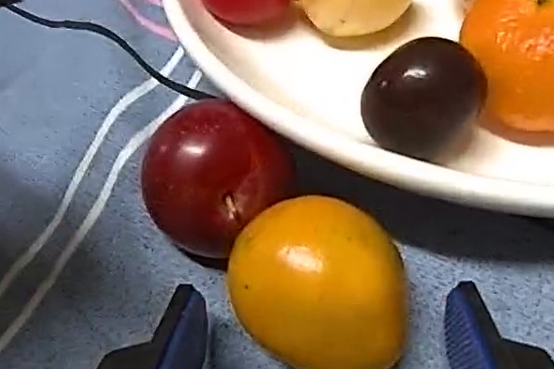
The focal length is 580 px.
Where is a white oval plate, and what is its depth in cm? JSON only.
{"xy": [526, 187], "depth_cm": 10.9}
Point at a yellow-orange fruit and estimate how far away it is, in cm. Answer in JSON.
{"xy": [319, 290], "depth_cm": 10.6}
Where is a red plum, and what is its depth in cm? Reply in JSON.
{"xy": [211, 177], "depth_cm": 12.9}
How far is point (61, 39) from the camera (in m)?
0.211
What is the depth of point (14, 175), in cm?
17.1
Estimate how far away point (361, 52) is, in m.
0.183
